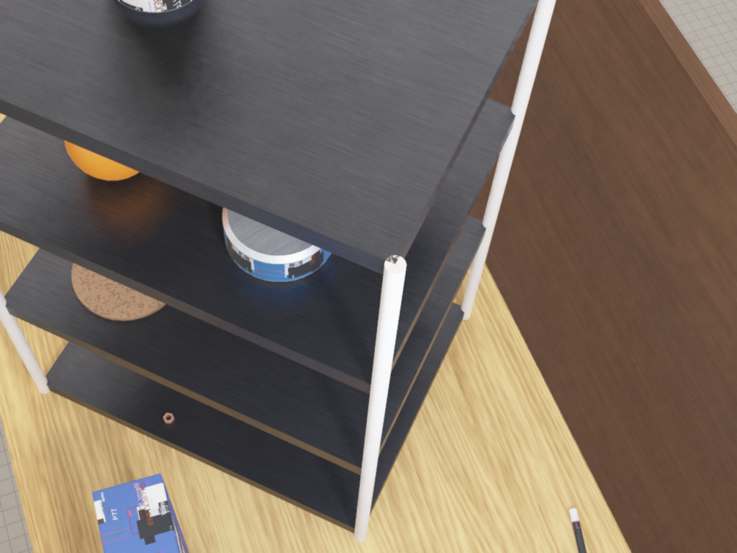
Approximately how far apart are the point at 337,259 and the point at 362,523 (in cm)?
32.8

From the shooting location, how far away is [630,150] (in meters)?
1.208

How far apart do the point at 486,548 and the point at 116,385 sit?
0.421m

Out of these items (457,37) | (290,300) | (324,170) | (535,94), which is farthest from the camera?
(535,94)

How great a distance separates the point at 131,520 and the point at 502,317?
0.519m

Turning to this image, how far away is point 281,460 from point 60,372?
25.7 cm

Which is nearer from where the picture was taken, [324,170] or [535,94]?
[324,170]

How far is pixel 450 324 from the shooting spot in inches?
47.43

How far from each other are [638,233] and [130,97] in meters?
0.737

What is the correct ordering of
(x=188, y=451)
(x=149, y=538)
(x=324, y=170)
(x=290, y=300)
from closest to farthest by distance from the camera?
(x=324, y=170) < (x=290, y=300) < (x=149, y=538) < (x=188, y=451)

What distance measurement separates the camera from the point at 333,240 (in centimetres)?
63.3

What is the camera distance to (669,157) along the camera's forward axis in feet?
3.714

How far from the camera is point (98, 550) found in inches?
42.58

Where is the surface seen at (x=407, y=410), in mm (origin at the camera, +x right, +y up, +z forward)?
(41, -142, 1152)

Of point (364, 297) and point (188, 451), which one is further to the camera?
point (188, 451)

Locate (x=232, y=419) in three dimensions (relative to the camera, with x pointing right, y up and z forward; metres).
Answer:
(-0.143, -0.150, 1.138)

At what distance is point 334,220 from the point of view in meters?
0.637

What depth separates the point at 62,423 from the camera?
1.146m

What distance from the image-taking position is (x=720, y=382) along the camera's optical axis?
117.3cm

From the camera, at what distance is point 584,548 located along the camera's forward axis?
1.096 metres

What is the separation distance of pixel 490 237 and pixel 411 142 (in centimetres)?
42.1

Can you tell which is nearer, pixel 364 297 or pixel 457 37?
pixel 457 37

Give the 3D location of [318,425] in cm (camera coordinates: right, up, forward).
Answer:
(-4.4, -13.0, 95.1)
